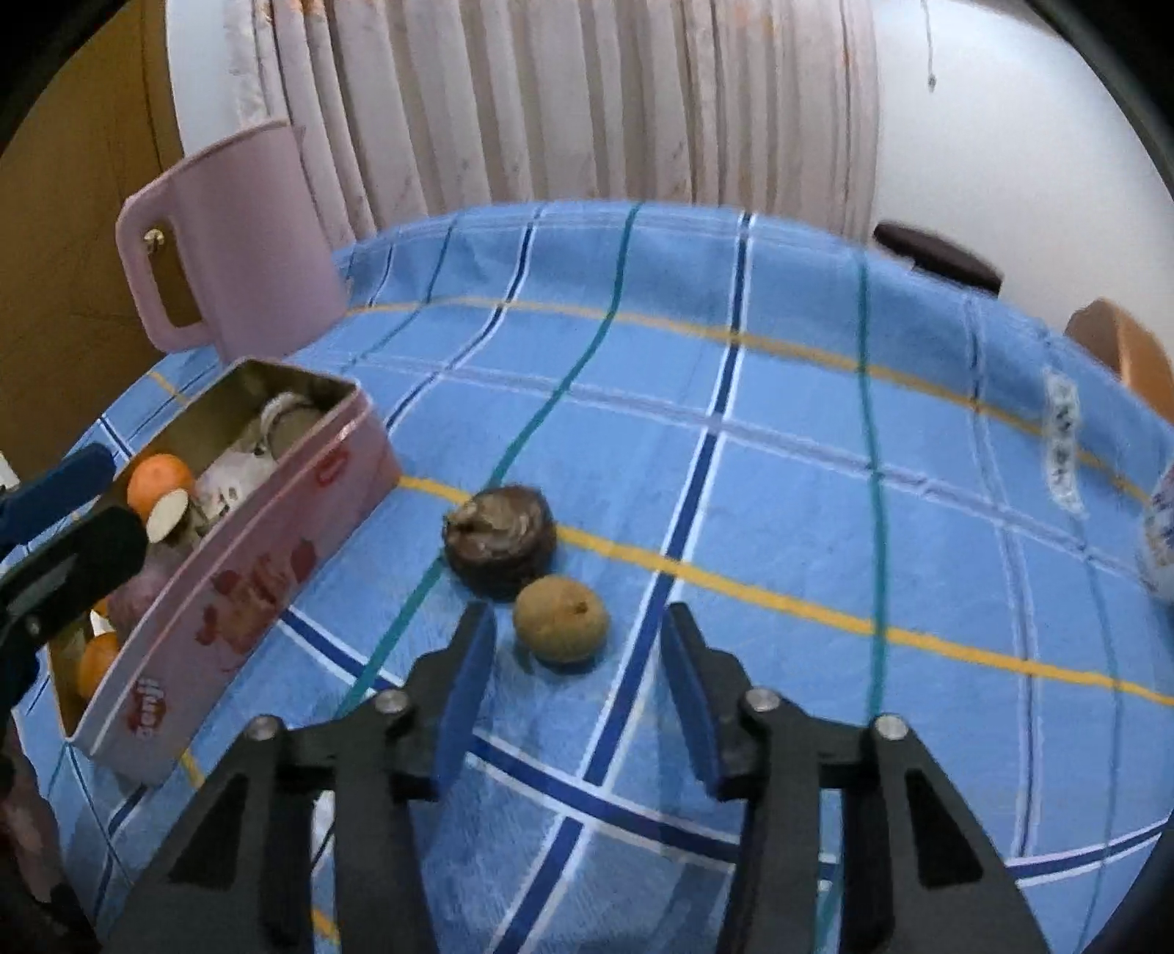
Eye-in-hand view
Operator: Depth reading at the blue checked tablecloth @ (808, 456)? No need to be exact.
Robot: Maybe 17cm.
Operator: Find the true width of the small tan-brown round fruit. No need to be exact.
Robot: About 3cm, judging by the image.
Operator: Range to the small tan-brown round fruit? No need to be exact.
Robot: Somewhere near 12cm.
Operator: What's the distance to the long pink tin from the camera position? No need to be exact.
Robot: Maybe 13cm.
